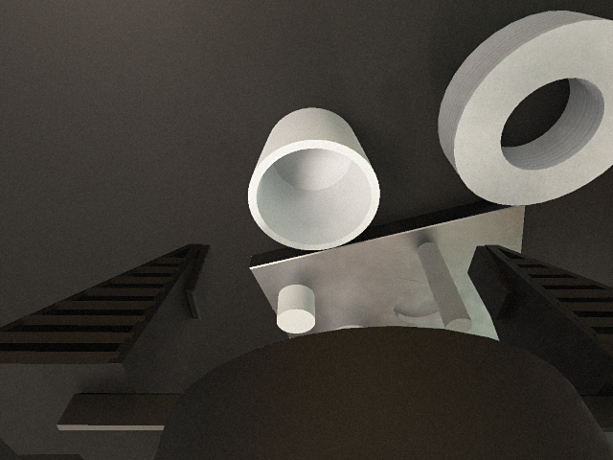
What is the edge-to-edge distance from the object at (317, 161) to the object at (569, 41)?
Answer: 0.030m
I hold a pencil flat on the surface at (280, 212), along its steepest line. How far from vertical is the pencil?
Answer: 5 deg
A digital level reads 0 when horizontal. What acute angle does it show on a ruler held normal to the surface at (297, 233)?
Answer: 4 deg
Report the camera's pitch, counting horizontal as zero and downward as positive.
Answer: 52 deg
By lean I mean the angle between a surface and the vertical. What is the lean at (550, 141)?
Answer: 0 deg
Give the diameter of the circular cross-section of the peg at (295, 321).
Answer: 0.019m
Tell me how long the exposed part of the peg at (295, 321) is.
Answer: 0.016m
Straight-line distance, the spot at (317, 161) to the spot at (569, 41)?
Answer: 0.087m
